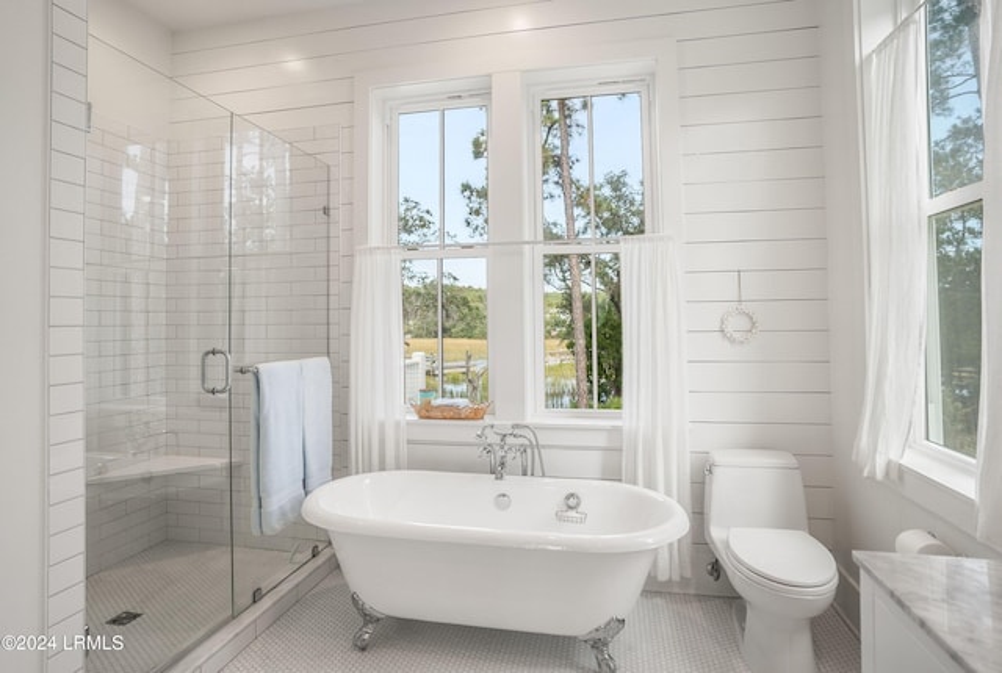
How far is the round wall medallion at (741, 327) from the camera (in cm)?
246.7
